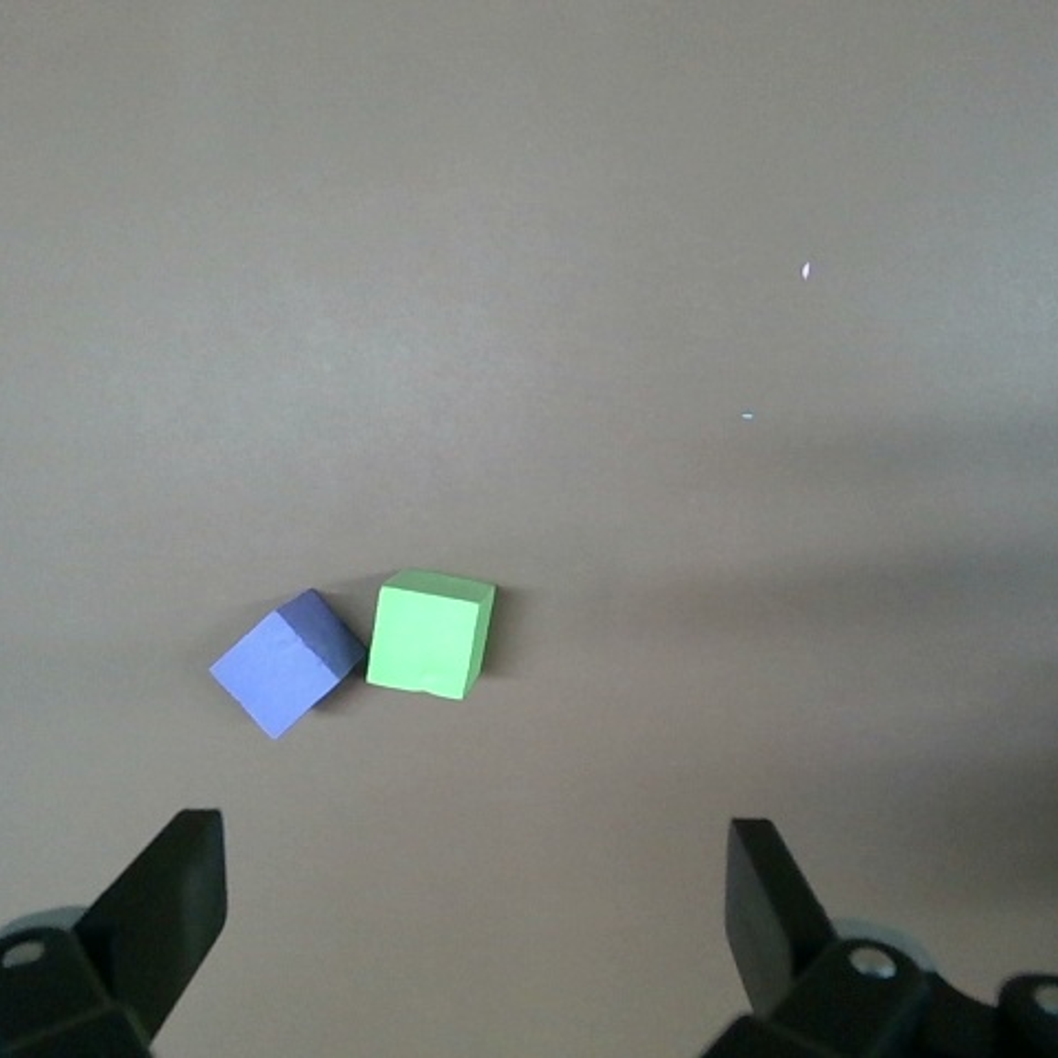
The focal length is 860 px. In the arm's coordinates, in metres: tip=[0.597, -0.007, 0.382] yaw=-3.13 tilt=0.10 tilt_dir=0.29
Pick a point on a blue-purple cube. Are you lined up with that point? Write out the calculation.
Blue-purple cube: at (296, 655)
Where the gripper would land: (575, 564)
Offset right in the picture ≈ -0.167 m
Offset up in the picture ≈ -0.046 m
Picture right, in the arm's axes = (cos(yaw), sin(yaw)) = (cos(-3.13), sin(-3.13)) = (-1.000, -0.012)
Picture up, in the arm's axes = (-sin(yaw), cos(yaw)) = (0.012, -1.000)
Move = offset right × picture right + offset up × picture up = -0.167 × (-1.000, -0.012) + (-0.046) × (0.012, -1.000) = (0.166, 0.048) m
Goal = tip + move = (0.597, -0.007) + (0.166, 0.048) = (0.763, 0.041) m
Length of the move = √(0.166² + 0.048²) = 0.173 m
Lined up (within 0.02 m)? 0.173 ≥ 0.02, so no
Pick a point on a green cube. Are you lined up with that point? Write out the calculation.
Green cube: at (433, 616)
Where the gripper would land: (575, 564)
Offset right in the picture ≈ -0.081 m
Offset up in the picture ≈ -0.022 m
Picture right, in the arm's axes = (cos(yaw), sin(yaw)) = (cos(-3.13), sin(-3.13)) = (-1.000, -0.012)
Picture up, in the arm's axes = (-sin(yaw), cos(yaw)) = (0.012, -1.000)
Move = offset right × picture right + offset up × picture up = -0.081 × (-1.000, -0.012) + (-0.022) × (0.012, -1.000) = (0.081, 0.023) m
Goal = tip + move = (0.597, -0.007) + (0.081, 0.023) = (0.678, 0.016) m
Length of the move = √(0.081² + 0.023²) = 0.084 m
Lined up (within 0.02 m)? 0.084 ≥ 0.02, so no
